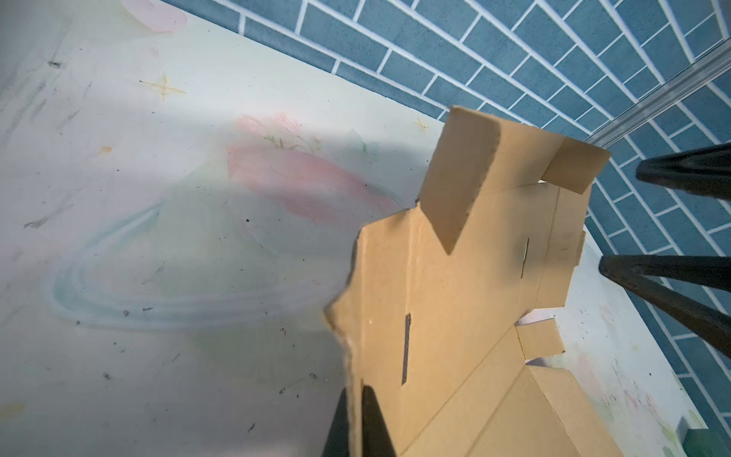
Question: What is the depth value of the paper box seen at column 454, row 316 in inches?
Answer: 6.5 inches.

Question: What is the depth value of the point at column 586, row 385 in inches?
Answer: 12.7 inches.

Question: What is the depth value of the point at column 240, row 62 in inches?
Answer: 10.8 inches.

Question: What is the depth value of the point at column 624, row 228 in inches?
Answer: 23.2 inches.

Question: What is the depth value of the point at column 73, row 207 in inches?
Answer: 6.0 inches.

Question: What is the depth value of the point at column 529, row 87 in inches?
Answer: 18.4 inches.

Question: Find the distance between the point at column 73, row 245 and the camera. (Unit: inches)
Answer: 5.7 inches.

Question: i need the depth for the point at column 142, row 371
(Unit: inches)
Answer: 5.3 inches.

